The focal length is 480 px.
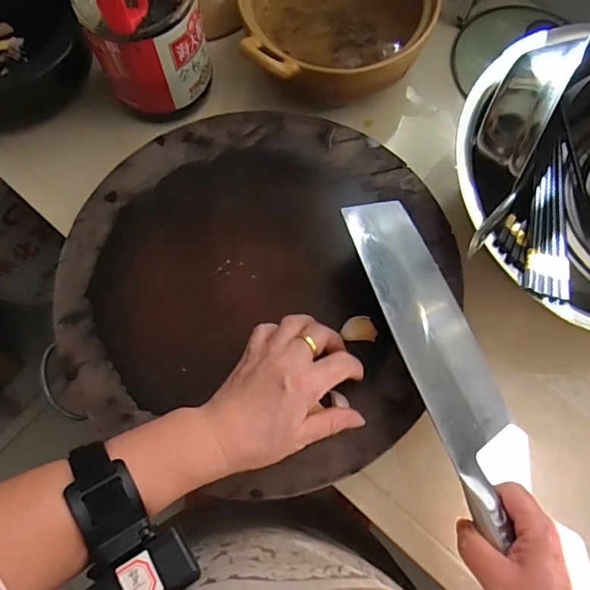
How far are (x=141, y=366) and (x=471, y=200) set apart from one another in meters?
0.322

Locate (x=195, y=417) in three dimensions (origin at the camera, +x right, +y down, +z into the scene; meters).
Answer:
(-0.069, 0.085, 0.334)

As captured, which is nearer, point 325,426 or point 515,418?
point 325,426

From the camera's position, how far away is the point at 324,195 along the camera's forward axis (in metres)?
0.469

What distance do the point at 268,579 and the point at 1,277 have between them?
35.84 inches

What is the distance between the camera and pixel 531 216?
16.45 inches

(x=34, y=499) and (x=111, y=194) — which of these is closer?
(x=34, y=499)

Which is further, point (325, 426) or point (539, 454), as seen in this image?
point (539, 454)

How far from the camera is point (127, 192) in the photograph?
0.469 meters

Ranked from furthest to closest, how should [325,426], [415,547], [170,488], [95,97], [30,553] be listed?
[95,97]
[415,547]
[325,426]
[170,488]
[30,553]

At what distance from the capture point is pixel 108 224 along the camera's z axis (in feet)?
1.492

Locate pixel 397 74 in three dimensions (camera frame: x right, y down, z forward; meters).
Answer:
(0.107, -0.228, 0.499)

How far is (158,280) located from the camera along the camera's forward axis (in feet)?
1.432

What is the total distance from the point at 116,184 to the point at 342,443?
323 mm

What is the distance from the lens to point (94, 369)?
41.7 cm

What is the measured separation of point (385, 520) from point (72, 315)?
0.338 m

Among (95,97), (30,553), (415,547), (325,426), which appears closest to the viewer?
(30,553)

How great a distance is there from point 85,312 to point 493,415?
360mm

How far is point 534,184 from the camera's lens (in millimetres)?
430

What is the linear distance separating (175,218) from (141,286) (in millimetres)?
73

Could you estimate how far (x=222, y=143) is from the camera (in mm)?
485

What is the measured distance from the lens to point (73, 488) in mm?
278

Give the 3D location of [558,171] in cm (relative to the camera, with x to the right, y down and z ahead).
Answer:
(24.7, -11.6, 45.0)
